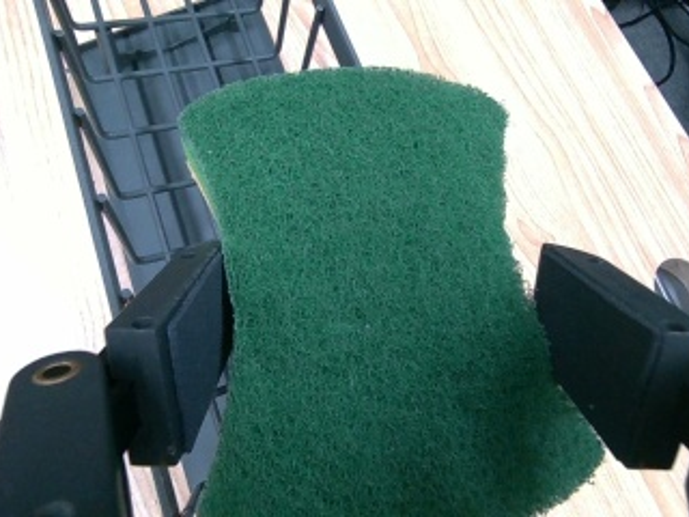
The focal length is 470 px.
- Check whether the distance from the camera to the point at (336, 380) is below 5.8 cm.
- no
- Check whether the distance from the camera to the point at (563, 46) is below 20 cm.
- no
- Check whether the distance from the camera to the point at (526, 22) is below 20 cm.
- no
